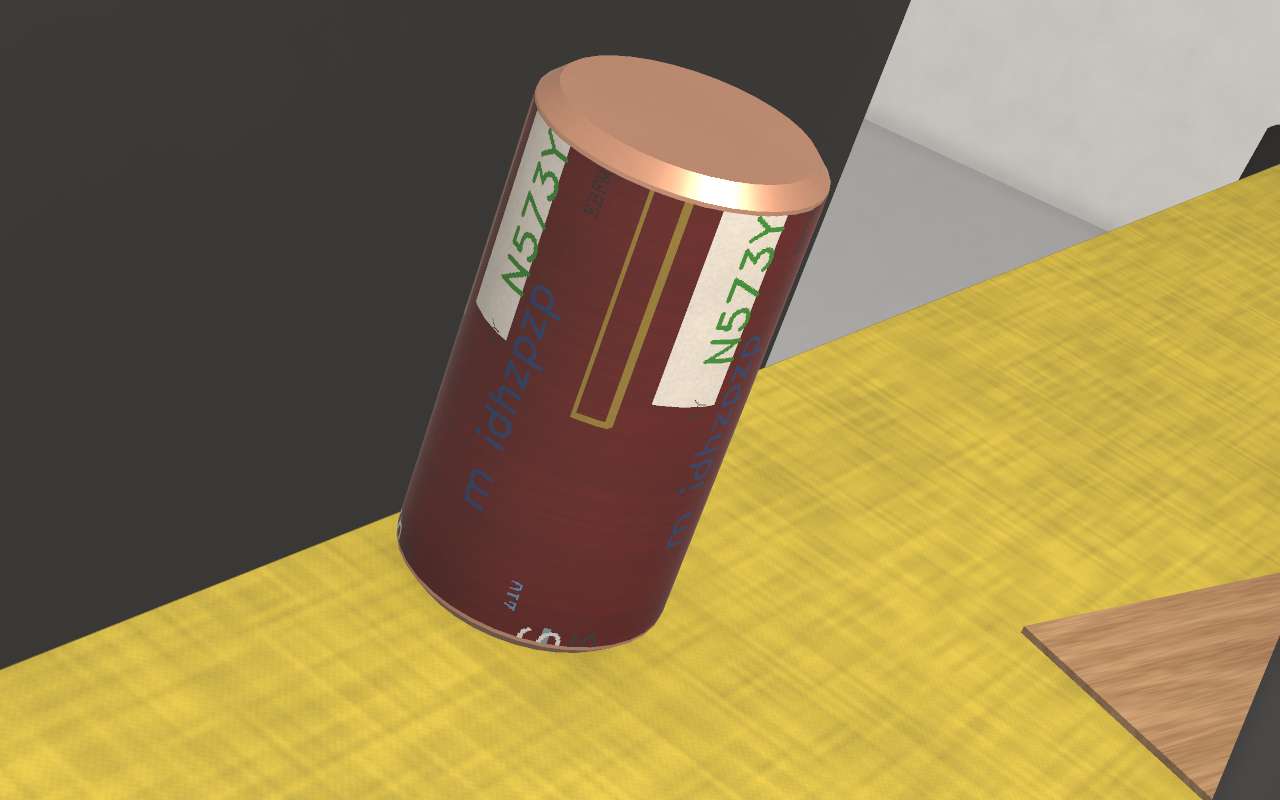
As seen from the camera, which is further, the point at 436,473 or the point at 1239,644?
the point at 1239,644

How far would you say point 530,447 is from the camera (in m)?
0.471

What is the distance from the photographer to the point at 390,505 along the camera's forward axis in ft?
3.259

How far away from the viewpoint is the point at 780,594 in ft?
1.810

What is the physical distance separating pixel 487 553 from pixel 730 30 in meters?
0.565

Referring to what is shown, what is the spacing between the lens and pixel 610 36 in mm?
928

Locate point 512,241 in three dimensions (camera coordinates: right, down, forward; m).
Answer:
(-0.027, -0.033, 0.464)

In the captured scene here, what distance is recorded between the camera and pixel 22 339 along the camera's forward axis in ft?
2.420

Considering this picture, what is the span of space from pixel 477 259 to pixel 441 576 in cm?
45.7

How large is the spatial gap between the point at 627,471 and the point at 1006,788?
121 millimetres

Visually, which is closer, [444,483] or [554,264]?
[554,264]

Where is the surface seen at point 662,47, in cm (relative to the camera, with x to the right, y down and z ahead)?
(1.0, -15.5, 96.7)

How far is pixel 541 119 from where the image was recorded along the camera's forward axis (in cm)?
45.4

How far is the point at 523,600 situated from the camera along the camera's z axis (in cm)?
48.7

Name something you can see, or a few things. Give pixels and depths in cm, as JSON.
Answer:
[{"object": "can", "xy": [607, 350], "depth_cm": 45.7}]

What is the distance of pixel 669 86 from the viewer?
1.571 ft

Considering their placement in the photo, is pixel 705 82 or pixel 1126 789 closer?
pixel 705 82
